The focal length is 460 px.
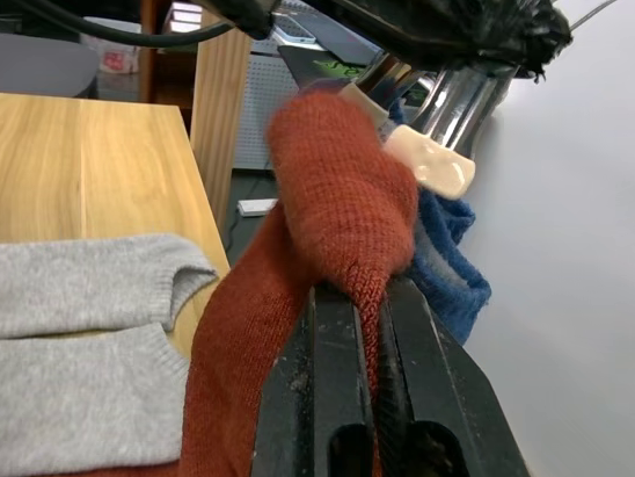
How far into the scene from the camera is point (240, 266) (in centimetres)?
11.7

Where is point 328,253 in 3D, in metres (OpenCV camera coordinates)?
(0.002, 0.003, 0.081)

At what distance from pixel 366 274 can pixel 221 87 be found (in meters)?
0.385

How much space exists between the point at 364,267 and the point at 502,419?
0.031 meters

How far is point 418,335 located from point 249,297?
49 millimetres

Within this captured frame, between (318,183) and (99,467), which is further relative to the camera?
(99,467)

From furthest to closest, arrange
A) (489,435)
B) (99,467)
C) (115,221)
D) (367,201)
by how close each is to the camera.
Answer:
(115,221) → (99,467) → (367,201) → (489,435)

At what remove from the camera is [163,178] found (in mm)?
404

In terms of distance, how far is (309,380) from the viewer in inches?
2.63

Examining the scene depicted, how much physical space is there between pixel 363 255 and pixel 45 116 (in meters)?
0.461

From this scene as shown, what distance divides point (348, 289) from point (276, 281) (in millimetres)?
30

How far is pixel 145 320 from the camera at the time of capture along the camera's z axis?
27.3 centimetres

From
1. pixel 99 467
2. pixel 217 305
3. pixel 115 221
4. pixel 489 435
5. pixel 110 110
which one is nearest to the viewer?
pixel 489 435

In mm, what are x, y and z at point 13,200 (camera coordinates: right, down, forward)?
(-228, -29, 336)

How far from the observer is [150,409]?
9.10 inches

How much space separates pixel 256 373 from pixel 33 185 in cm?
33.6

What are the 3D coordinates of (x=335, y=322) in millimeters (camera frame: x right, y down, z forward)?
(3, 13, 73)

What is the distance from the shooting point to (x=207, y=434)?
0.114 m

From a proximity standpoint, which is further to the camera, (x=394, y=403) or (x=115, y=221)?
(x=115, y=221)

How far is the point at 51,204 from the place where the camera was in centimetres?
34.2

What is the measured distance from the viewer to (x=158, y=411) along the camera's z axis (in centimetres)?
23.0

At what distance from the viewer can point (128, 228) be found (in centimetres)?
34.4

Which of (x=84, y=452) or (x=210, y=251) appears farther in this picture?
(x=210, y=251)
